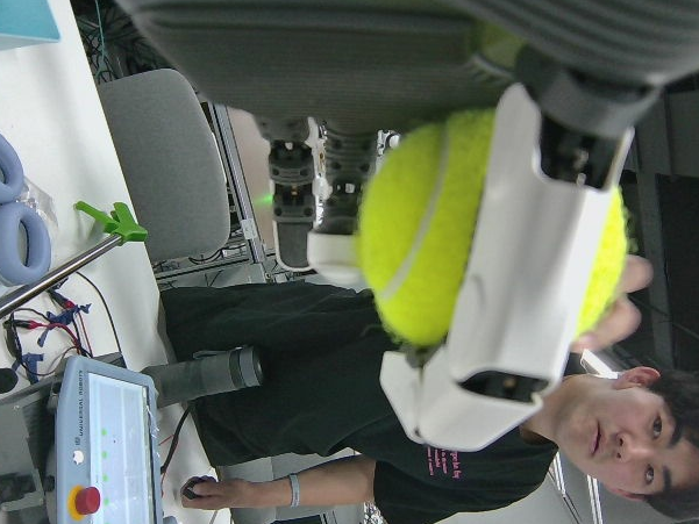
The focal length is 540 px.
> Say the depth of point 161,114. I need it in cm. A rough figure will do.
116
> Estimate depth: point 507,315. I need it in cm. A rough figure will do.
8
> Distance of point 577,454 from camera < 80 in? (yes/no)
yes
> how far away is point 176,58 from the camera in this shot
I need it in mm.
84
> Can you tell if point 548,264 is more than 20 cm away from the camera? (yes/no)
no
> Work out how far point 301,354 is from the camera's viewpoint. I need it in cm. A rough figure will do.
107
